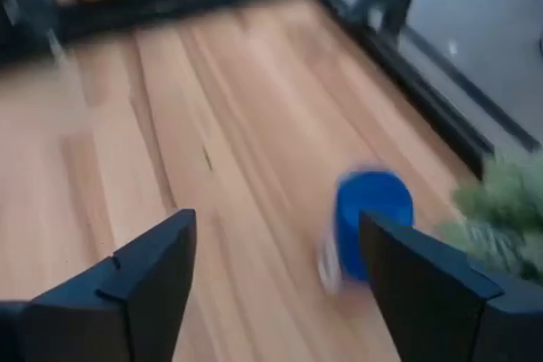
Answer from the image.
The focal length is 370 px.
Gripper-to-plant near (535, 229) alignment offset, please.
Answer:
right 0.124 metres and down 0.034 metres
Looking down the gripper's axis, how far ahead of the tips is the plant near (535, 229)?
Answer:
0.052 metres
